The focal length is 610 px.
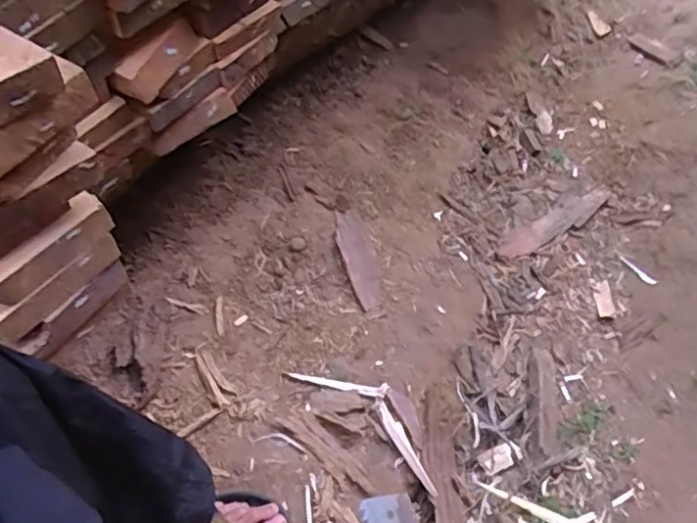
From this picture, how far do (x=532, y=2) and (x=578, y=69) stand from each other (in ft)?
0.62

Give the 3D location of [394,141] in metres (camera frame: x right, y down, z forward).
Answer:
(0.087, -0.228, 1.156)

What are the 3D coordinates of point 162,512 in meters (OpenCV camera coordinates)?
(-0.148, 0.199, 0.485)

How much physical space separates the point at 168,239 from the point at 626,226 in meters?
0.82

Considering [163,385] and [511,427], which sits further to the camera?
[511,427]

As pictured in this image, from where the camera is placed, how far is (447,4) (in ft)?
4.34

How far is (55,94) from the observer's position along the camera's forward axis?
42.9 centimetres

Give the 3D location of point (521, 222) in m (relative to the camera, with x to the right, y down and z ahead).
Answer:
(0.313, -0.070, 1.096)

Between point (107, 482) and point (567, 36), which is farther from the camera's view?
point (567, 36)

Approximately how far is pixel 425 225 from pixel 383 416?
1.287 feet

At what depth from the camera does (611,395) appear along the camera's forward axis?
91.8 cm

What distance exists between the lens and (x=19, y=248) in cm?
49.3

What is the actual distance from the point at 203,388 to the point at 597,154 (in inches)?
36.20

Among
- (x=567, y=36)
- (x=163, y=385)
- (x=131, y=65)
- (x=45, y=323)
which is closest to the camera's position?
(x=45, y=323)

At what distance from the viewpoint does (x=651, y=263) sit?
3.493ft

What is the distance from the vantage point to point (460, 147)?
3.891 feet

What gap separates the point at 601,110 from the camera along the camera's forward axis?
1.32 meters

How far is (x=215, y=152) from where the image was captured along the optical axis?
1018 millimetres

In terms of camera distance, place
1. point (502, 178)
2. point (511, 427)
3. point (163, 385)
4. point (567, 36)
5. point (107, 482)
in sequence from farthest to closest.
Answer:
point (567, 36) → point (502, 178) → point (511, 427) → point (163, 385) → point (107, 482)

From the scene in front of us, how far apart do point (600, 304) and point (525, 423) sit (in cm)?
27.3

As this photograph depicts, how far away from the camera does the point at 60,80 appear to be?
0.42 meters

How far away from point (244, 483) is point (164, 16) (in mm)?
545

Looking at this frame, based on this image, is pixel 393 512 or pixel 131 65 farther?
pixel 131 65
